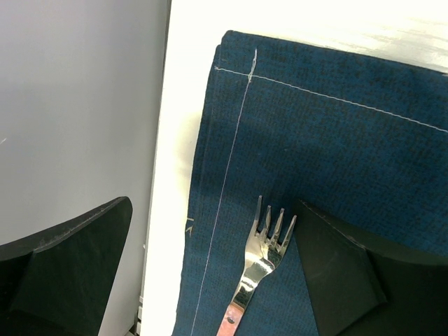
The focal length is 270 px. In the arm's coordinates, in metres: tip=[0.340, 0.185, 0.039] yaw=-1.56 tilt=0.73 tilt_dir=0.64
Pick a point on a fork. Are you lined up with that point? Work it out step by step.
Fork: pixel (263, 255)
Spot straight below the gripper: (229, 190)
Error right in the image ≈ 0.024 m
Error up in the image ≈ -0.038 m
Image right, in the arm's axes = (cos(yaw), sin(yaw)) = (cos(-1.56), sin(-1.56)) = (0.011, -1.000)
Image up, in the arm's axes = (-sin(yaw), cos(yaw)) = (1.000, 0.011)
Move = error right × image right + error up × image up = 0.024 × (0.011, -1.000) + (-0.038) × (1.000, 0.011) = (-0.038, -0.024) m
Goal = tip + move = (0.340, 0.185) + (-0.038, -0.024) = (0.302, 0.161) m
Distance to move = √((-0.038)² + (-0.024)²) = 0.045 m
Lined up (within 0.02 m)? 0.045 ≥ 0.02, so no
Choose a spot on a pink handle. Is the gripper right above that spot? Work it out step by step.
Pink handle: pixel (234, 313)
Spot straight below the gripper: (229, 190)
Error right in the image ≈ 0.004 m
Error up in the image ≈ -0.096 m
Image right, in the arm's axes = (cos(yaw), sin(yaw)) = (cos(-1.56), sin(-1.56)) = (0.011, -1.000)
Image up, in the arm's axes = (-sin(yaw), cos(yaw)) = (1.000, 0.011)
Move = error right × image right + error up × image up = 0.004 × (0.011, -1.000) + (-0.096) × (1.000, 0.011) = (-0.096, -0.005) m
Goal = tip + move = (0.340, 0.185) + (-0.096, -0.005) = (0.244, 0.180) m
Distance to move = √((-0.096)² + (-0.005)²) = 0.096 m
Lined up (within 0.02 m)? 0.096 ≥ 0.02, so no
